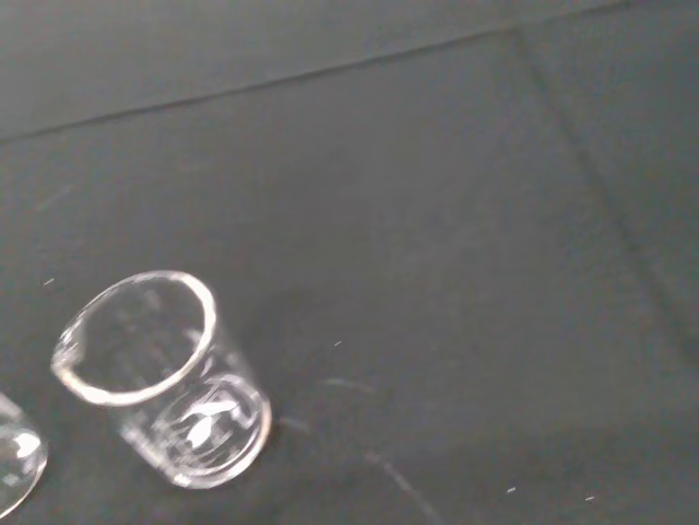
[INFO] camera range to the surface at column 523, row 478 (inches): 12
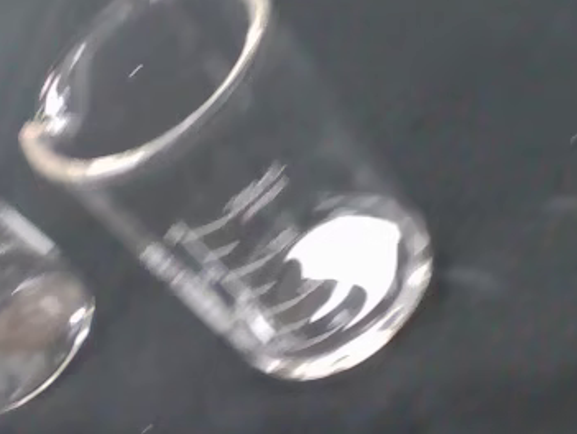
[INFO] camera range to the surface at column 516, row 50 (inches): 13
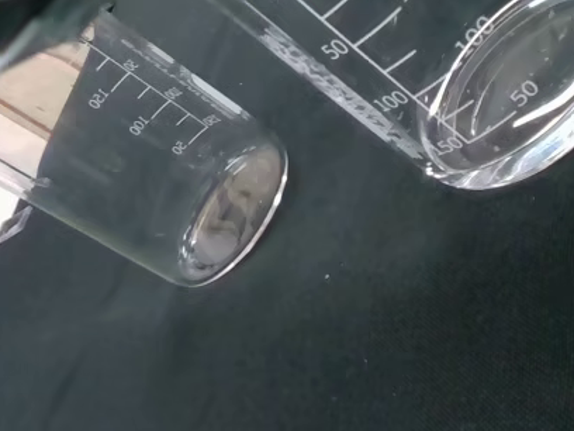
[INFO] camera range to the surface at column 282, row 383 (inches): 9
